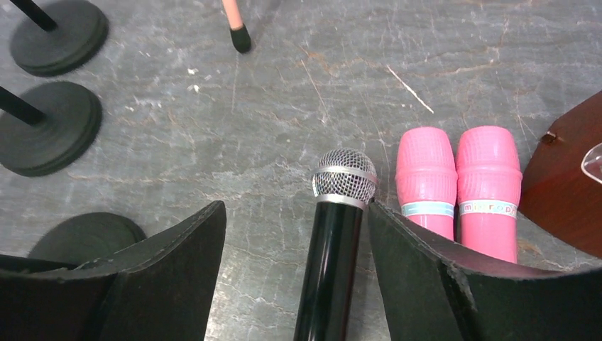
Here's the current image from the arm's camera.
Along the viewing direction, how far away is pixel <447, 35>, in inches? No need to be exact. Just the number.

13

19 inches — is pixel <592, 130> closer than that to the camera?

yes

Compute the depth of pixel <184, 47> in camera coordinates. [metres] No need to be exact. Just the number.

0.35

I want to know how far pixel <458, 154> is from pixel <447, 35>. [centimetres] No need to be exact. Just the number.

16

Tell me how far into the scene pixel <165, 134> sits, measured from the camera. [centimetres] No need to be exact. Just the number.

31

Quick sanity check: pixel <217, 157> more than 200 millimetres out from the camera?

yes

